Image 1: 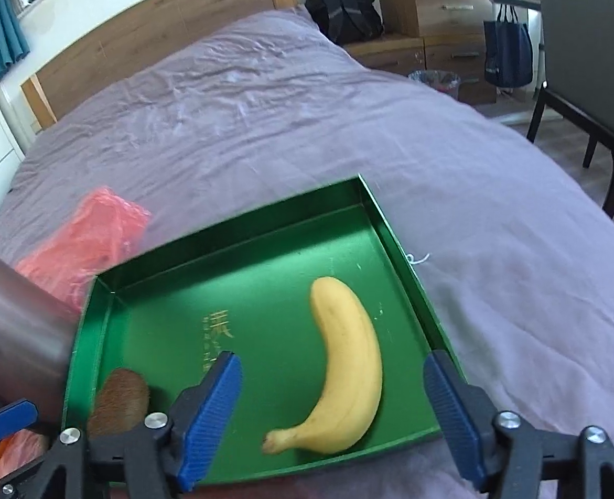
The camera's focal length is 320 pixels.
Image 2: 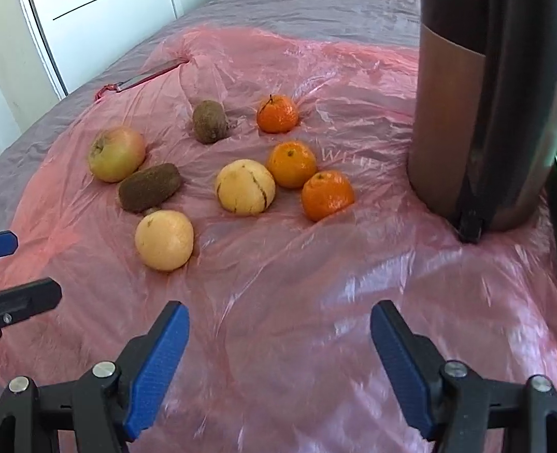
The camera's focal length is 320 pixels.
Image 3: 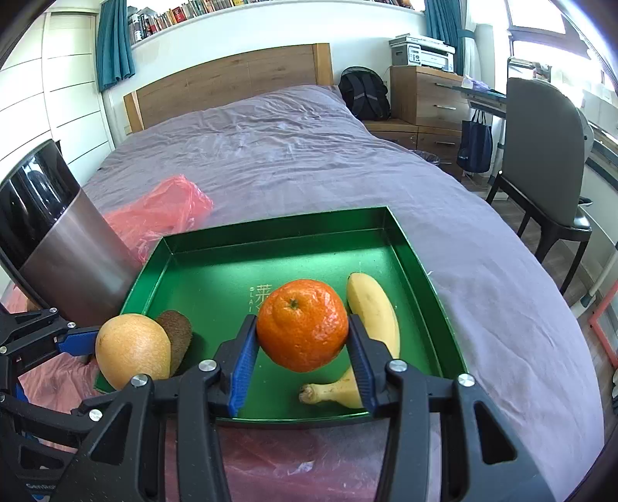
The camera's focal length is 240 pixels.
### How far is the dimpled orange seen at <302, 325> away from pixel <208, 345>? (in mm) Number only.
138

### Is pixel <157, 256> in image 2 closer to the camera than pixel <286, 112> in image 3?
yes

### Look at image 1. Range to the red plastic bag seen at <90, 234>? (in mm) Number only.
375

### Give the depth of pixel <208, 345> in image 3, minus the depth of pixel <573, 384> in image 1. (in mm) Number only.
62

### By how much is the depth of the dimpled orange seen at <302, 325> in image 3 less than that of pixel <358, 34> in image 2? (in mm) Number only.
443

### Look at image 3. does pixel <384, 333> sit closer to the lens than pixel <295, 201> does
yes

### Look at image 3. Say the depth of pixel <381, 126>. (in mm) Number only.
1235

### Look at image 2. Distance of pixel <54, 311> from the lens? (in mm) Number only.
210

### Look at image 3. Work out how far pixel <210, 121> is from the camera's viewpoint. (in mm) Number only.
1063

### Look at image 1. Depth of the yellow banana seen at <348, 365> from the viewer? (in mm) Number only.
167

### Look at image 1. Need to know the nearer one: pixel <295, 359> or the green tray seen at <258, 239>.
pixel <295, 359>

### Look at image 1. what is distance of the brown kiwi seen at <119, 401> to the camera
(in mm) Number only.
187

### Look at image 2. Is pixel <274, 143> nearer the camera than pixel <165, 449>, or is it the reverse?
pixel <165, 449>

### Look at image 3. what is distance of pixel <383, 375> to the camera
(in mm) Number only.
71

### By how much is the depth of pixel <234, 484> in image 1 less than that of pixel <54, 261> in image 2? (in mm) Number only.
108

